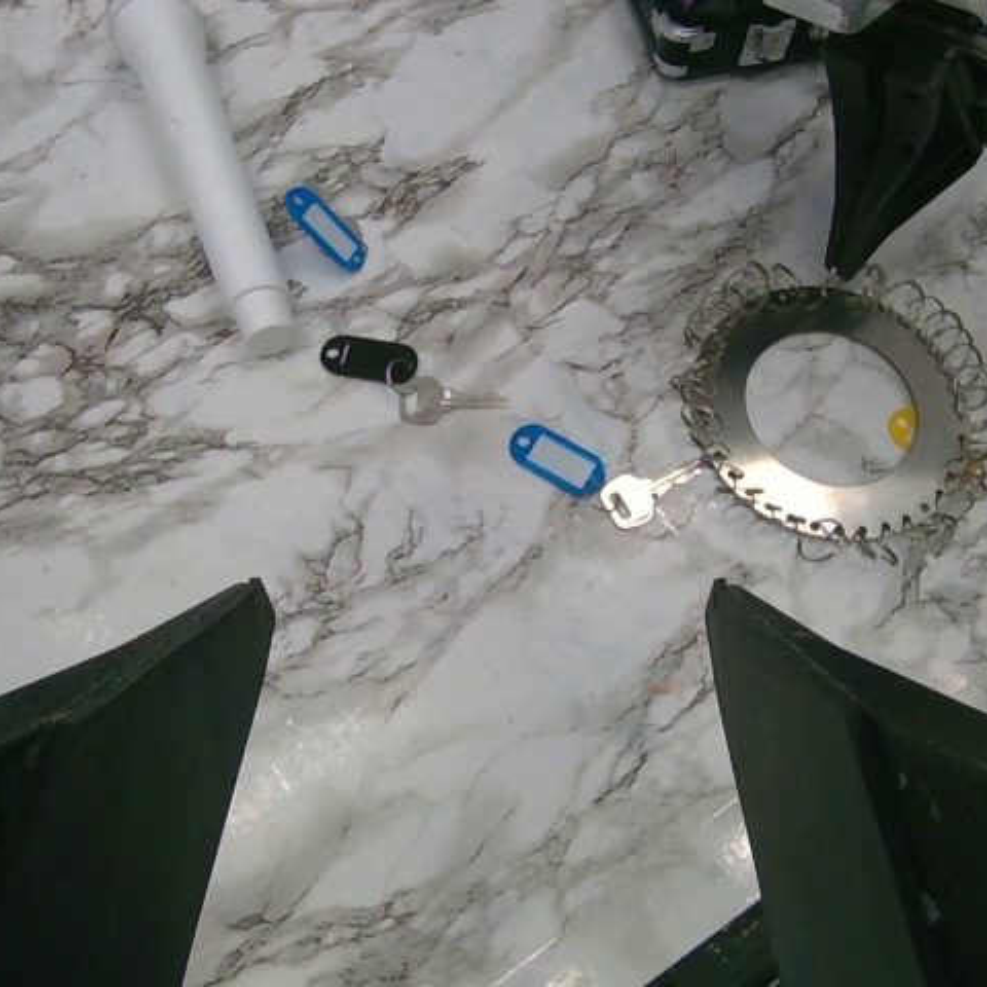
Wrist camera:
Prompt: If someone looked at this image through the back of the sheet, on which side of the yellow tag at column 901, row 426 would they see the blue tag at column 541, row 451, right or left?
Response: right

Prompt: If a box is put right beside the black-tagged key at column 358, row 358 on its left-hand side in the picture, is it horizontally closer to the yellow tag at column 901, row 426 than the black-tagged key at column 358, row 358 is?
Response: no

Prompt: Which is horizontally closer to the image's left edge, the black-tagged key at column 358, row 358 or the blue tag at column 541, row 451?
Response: the black-tagged key

